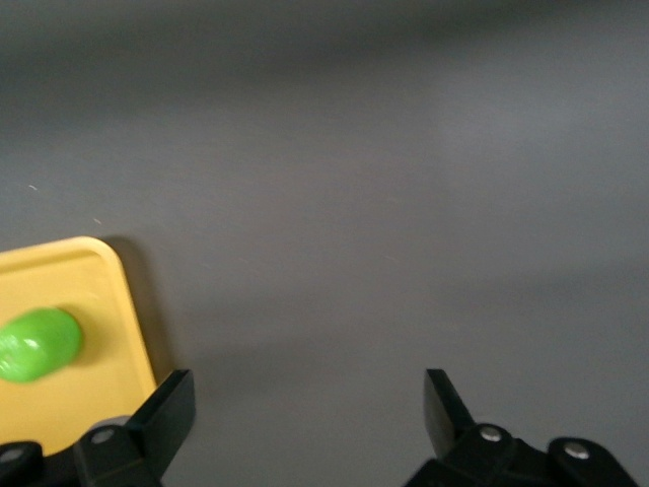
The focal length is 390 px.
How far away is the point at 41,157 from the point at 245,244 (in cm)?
24.3

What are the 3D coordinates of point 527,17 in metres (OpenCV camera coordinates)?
(0.200, -0.227, 0.388)

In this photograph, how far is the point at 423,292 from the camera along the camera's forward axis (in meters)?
0.43

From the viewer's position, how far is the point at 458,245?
424mm

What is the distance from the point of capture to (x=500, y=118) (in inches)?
15.86

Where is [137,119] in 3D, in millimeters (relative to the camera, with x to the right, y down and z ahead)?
(-202, -134, 415)

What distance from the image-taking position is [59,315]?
419 mm

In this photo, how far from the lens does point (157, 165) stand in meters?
0.42

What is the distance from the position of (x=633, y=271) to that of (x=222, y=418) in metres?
0.49

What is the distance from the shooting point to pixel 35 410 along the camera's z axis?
0.46 meters

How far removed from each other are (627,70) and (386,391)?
0.42 metres

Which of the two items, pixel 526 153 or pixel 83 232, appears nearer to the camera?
pixel 526 153

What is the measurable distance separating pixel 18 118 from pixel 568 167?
1.931 ft

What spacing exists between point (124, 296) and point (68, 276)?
0.270 ft

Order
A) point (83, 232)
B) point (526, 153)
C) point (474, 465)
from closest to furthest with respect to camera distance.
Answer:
1. point (474, 465)
2. point (526, 153)
3. point (83, 232)

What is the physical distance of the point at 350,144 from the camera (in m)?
0.41

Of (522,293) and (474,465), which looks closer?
(474,465)

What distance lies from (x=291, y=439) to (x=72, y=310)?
296mm

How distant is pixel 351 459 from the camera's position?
1.537ft

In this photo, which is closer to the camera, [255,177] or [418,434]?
[255,177]

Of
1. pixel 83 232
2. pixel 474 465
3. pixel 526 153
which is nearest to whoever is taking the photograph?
pixel 474 465

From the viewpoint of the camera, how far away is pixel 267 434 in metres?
0.47

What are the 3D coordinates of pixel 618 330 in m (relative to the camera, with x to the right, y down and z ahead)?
(0.325, 0.095, 0.434)
